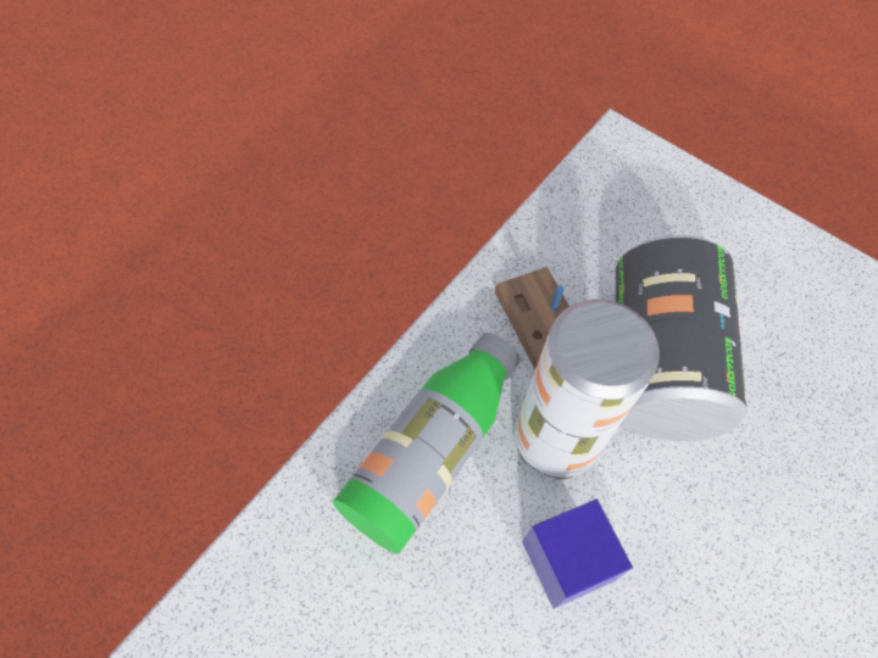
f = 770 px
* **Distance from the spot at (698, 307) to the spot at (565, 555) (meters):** 0.16 metres
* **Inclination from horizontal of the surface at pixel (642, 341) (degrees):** 0°
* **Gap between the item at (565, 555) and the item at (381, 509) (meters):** 0.05 metres
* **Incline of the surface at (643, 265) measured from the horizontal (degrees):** 47°
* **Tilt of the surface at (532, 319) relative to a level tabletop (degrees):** 0°
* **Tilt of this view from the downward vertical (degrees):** 28°
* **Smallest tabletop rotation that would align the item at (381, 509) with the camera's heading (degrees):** 30°
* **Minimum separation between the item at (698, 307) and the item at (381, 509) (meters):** 0.06 metres
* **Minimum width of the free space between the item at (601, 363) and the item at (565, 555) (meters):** 0.02 metres
